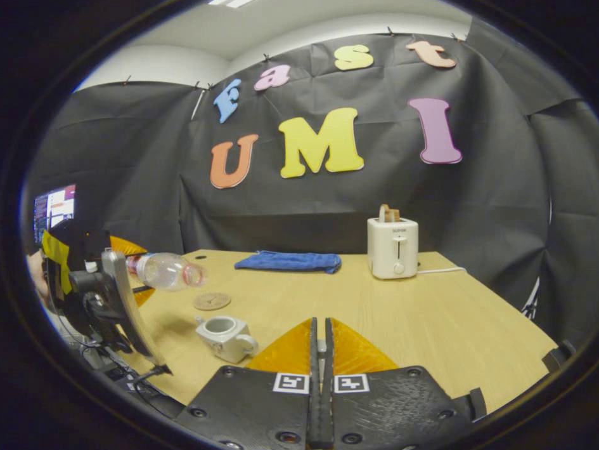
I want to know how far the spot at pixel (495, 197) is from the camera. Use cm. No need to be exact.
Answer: 44
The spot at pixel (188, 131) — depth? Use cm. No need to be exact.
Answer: 112
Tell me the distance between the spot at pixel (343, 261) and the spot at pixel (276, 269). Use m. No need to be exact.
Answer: 0.24
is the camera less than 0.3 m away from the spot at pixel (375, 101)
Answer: No
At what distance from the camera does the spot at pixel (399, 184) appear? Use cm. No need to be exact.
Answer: 63
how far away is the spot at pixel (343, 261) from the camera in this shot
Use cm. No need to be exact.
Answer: 69
